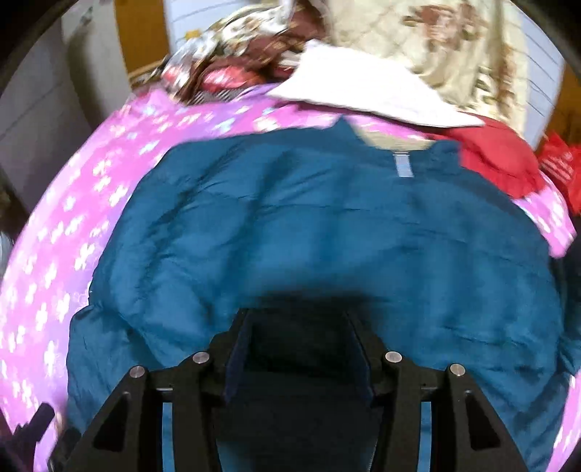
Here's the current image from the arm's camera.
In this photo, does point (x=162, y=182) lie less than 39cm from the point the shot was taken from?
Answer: yes
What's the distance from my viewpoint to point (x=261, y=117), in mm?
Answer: 346mm
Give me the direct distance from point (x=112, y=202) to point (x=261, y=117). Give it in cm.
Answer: 29.0cm
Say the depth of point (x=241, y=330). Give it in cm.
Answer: 9.6cm
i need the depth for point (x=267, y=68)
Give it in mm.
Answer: 456mm
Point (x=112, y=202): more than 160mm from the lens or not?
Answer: yes
